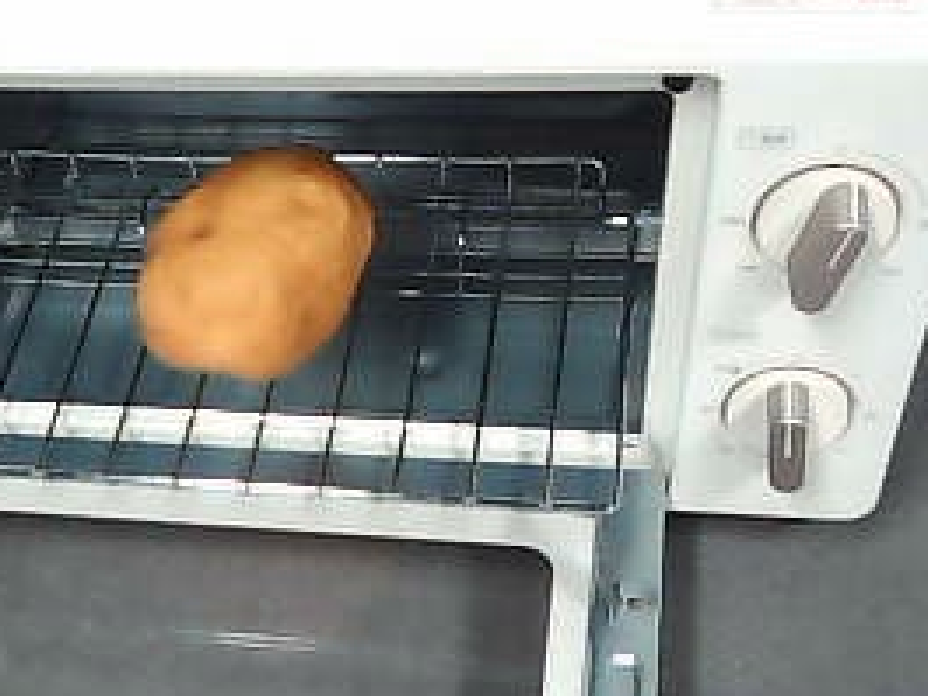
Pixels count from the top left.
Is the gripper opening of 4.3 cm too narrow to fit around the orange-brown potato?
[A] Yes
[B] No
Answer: [A]
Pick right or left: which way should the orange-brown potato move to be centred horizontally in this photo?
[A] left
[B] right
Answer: [B]
